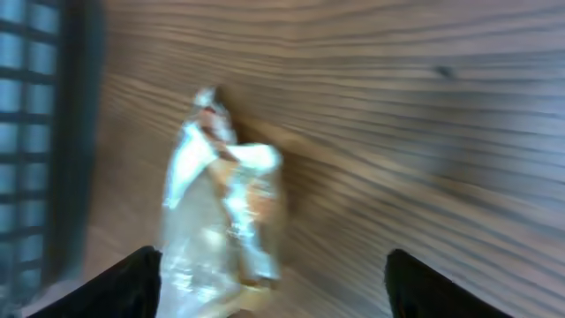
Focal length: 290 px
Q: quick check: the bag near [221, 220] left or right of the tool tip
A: The bag near [221, 220]? left.
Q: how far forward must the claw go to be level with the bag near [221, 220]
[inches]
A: Around 2.1 in to go.
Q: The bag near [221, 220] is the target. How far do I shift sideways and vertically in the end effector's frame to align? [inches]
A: Go 1.3 in left and 0.9 in down.
